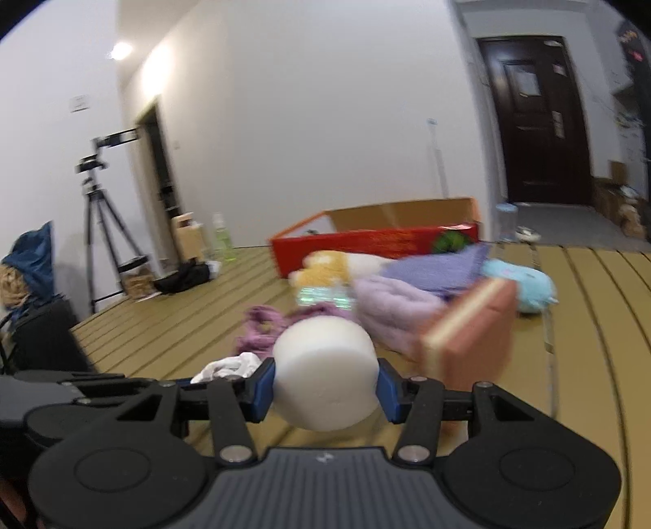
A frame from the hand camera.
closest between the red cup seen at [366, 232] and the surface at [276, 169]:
no red cup in this image
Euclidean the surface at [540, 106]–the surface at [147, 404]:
13.0 ft
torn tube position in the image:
torn tube not visible
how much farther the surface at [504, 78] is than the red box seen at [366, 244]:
6.4 ft
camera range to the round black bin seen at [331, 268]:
not in this picture
